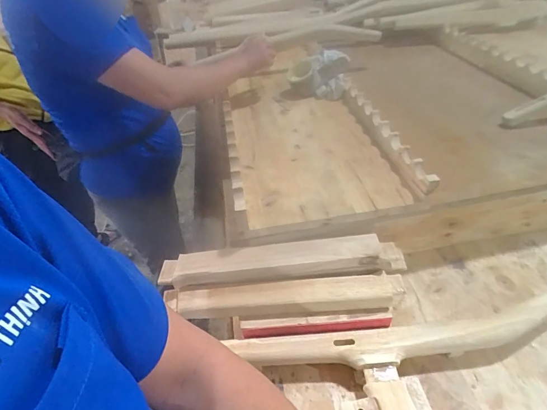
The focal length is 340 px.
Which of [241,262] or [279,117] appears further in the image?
[279,117]

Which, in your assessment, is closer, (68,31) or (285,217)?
(285,217)

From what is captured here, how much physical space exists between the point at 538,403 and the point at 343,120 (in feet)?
2.114

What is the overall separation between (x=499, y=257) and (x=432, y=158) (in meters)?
0.245

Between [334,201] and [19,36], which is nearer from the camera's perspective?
[334,201]

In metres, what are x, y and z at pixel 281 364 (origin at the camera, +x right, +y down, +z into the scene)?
(0.012, 0.255, 0.549)

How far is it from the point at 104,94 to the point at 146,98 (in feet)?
0.307

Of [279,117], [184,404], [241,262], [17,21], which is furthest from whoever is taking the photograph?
[279,117]

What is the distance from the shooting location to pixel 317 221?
609 mm

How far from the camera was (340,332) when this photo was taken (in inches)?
22.06

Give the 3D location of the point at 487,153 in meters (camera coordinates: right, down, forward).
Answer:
(0.473, -0.114, 0.758)

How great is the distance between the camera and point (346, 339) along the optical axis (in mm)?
551

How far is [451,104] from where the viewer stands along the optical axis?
96.3 cm

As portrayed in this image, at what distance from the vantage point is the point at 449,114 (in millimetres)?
977

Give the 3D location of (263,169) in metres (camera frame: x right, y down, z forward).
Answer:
(-0.021, -0.077, 0.740)

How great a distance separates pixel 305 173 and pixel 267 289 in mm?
257

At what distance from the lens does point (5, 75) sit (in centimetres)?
116.6

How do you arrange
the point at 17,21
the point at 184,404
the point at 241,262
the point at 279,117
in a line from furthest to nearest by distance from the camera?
the point at 279,117 → the point at 17,21 → the point at 241,262 → the point at 184,404

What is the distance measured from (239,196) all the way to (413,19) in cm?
101.8

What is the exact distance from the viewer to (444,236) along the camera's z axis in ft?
2.361

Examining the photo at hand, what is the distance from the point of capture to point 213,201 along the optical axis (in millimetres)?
1016

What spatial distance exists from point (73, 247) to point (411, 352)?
0.501m

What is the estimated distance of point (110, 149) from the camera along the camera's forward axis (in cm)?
90.2
